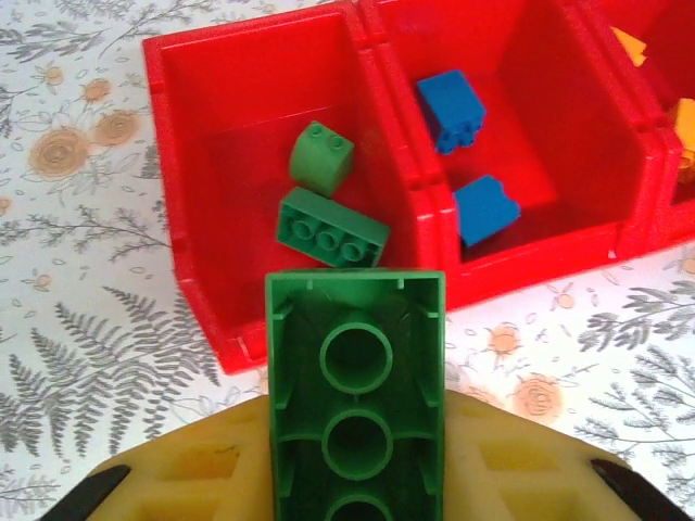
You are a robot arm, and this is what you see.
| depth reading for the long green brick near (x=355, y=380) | 7.8 cm |
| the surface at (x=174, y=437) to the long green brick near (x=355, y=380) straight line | 3.3 cm |
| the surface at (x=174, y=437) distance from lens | 7.3 cm |
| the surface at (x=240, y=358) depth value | 21.8 cm |
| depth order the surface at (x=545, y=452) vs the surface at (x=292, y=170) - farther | the surface at (x=292, y=170) |
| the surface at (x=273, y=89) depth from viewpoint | 26.9 cm |
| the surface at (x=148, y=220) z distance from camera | 27.9 cm |
